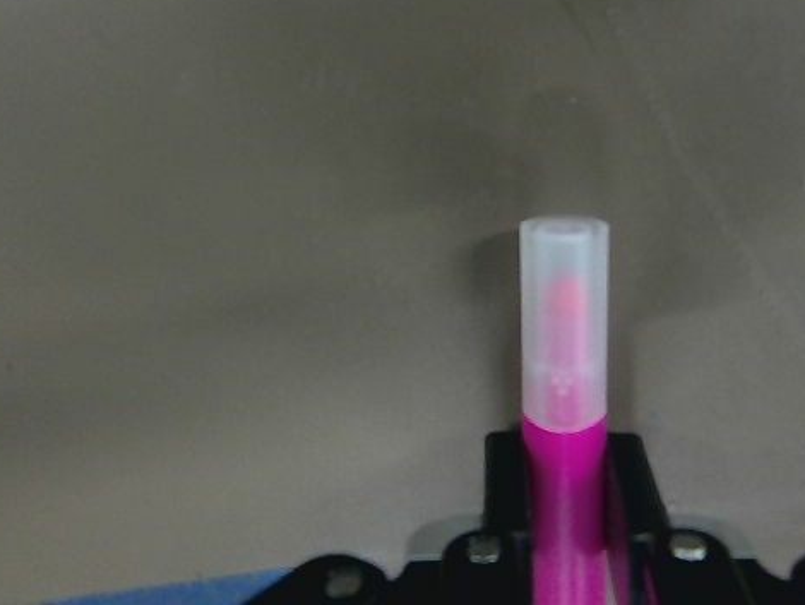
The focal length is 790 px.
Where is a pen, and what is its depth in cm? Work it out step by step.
Position in the image: (562, 249)
Opposite edges: (523, 410), (605, 410)
Size in the image = 605 - 523 = 82 px
Physical size ≈ 1.5 cm
Distance from the camera = focal length · physical size / size in the image = 790 · 1.5 / 82 = 14.5 cm
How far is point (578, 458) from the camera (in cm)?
14.4
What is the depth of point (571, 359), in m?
0.145
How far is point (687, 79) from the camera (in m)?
0.147
